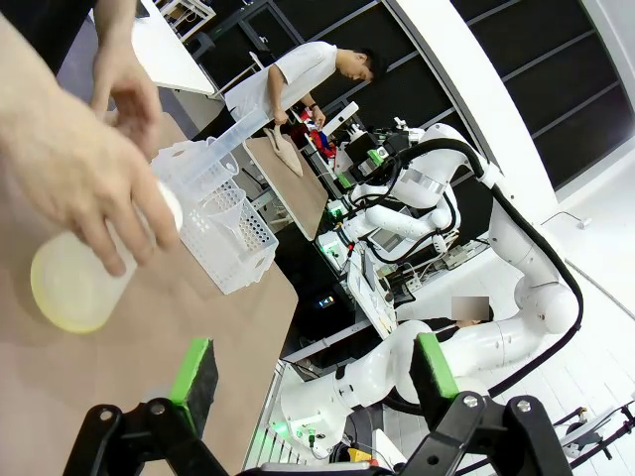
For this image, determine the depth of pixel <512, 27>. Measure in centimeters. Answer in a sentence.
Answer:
Seen from the camera, pixel <512, 27> lies at a depth of 335.5 centimeters.
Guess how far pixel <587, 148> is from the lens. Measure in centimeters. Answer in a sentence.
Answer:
The estimated depth of pixel <587, 148> from the camera is 368.9 centimeters.
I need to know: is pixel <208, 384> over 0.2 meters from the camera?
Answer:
no
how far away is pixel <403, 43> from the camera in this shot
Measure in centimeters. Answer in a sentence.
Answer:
Pixel <403, 43> has a depth from the camera of 387.6 centimeters.
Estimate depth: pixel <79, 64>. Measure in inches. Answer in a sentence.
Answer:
Pixel <79, 64> lies at roughly 78.1 inches from the camera.
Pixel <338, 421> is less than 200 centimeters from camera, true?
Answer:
yes
